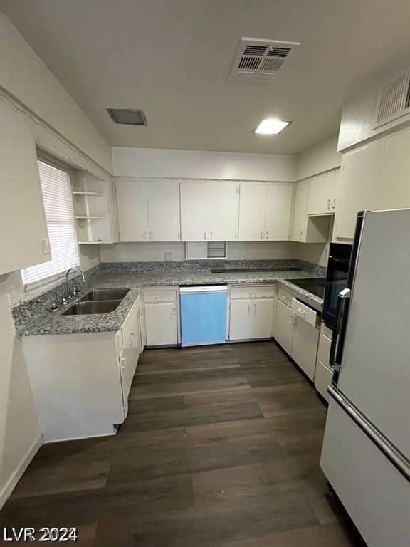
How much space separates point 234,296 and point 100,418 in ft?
6.39

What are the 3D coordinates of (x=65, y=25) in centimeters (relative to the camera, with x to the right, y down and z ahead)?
(-70, -123, 112)

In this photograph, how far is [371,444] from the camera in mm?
1054

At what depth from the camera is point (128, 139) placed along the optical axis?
103 inches

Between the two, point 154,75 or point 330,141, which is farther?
point 330,141

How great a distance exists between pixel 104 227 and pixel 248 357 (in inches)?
95.3

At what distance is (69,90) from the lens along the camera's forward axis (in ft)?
5.44

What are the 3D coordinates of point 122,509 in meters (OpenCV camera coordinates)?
(-0.49, 1.38, 1.32)

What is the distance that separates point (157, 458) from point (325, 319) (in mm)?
1732

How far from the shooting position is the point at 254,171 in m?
3.11

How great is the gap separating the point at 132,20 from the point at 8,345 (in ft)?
6.34

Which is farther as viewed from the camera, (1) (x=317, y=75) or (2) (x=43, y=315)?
(2) (x=43, y=315)

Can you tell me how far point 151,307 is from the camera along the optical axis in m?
2.90

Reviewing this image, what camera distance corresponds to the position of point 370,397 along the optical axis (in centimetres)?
106

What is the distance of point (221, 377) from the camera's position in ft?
8.16

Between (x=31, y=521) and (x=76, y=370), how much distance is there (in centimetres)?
78

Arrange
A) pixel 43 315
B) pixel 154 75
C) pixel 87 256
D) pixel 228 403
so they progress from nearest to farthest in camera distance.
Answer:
pixel 154 75 → pixel 43 315 → pixel 228 403 → pixel 87 256

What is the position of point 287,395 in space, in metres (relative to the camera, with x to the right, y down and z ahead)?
(0.82, 1.21, 2.24)

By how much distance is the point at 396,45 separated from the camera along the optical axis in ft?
4.16

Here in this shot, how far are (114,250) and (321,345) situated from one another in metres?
2.90

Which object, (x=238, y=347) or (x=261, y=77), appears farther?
(x=238, y=347)

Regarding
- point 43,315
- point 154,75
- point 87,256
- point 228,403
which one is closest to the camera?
point 154,75

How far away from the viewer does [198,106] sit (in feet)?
6.13
